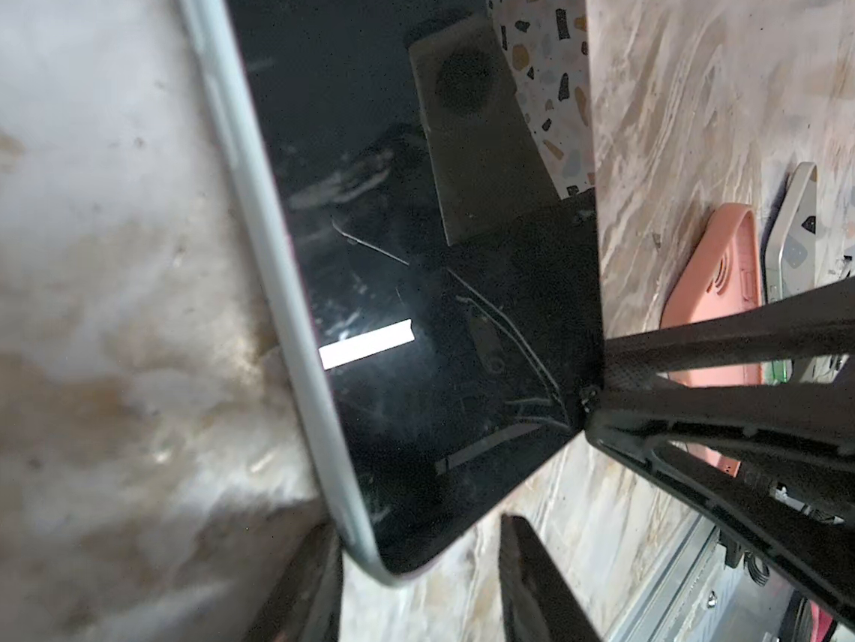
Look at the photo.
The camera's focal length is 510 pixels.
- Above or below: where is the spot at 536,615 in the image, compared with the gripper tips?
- Below
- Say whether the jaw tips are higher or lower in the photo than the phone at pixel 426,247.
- Lower
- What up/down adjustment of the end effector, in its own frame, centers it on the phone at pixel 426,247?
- Up by 48 mm
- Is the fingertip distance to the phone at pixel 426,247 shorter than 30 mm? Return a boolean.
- False
